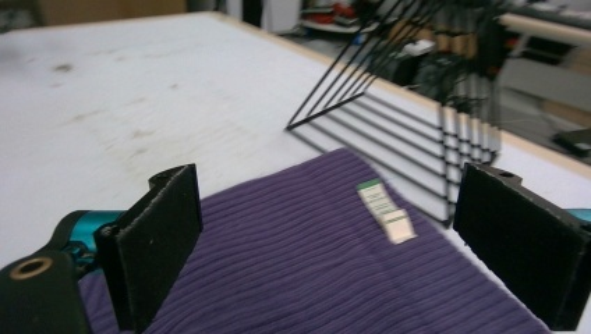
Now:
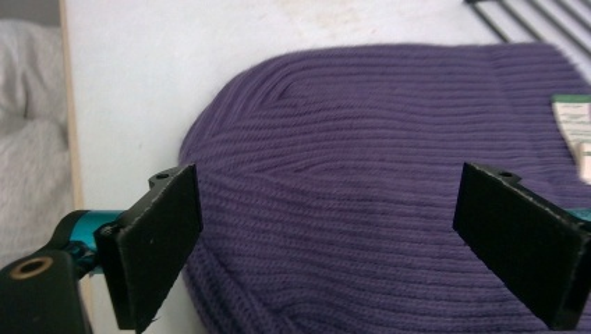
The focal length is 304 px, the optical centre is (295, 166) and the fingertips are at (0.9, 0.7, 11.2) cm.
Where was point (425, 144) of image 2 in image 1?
[272, 261]
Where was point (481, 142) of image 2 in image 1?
[316, 242]
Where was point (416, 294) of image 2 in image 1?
out of view
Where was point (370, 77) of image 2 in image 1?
[214, 223]
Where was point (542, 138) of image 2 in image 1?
[359, 220]
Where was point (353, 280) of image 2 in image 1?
out of view
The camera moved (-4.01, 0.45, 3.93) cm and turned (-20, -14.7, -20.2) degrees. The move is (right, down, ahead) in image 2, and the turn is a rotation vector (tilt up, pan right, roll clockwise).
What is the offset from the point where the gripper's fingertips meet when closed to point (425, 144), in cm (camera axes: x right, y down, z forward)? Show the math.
In image 1: (272, 261)
Lens distortion: small
With the camera's turn undone = (272, 261) rotated by (20, 14.7, 20.2) degrees = (337, 154)
Shift in x = 337 - 425 = -88 px
Pixels from centre = 337 - 295 = 42 px
Depth = (focal length · move right - pixels from centre · move ahead) / shift = (304 · (-4.01) - 42 · 3.93) / (-88) = (-1219.04 - 165.06) / (-88) = -1384.1 / (-88) = 15.7 cm
Right of the camera = (x - centre x) · depth / focal length = (425 - 295) · 15.7 / 304 = 6.7 cm
Down from the camera = (y - centre y) · depth / focal length = (144 - 166) · 15.7 / 304 = -1.1 cm
From the fingertips = (right, down, depth) - fingertips = (6.7, -1.1, 15.7) - (0.9, 0.7, 11.2) = (5.8, -1.8, 4.5) cm
Between the fingers? no
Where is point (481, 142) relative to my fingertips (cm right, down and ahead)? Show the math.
In image 1: (316, 242)
Lens distortion: small
With the camera's turn undone = (316, 242) rotated by (20, 14.7, 20.2) degrees = (385, 153)
Shift in x = 385 - 481 = -96 px
Pixels from centre = 385 - 295 = 90 px
Depth = (focal length · move right - pixels from centre · move ahead) / shift = (304 · (-4.01) - 90 · 3.93) / (-96) = (-1219.04 - 353.7) / (-96) = -1572.74 / (-96) = 16.4 cm
Right of the camera = (x - centre x) · depth / focal length = (481 - 295) · 16.4 / 304 = 10.0 cm
Down from the camera = (y - centre y) · depth / focal length = (142 - 166) · 16.4 / 304 = -1.3 cm
From the fingertips = (right, down, depth) - fingertips = (10.0, -1.3, 16.4) - (0.9, 0.7, 11.2) = (9.1, -2.0, 5.2) cm
Between the fingers? no
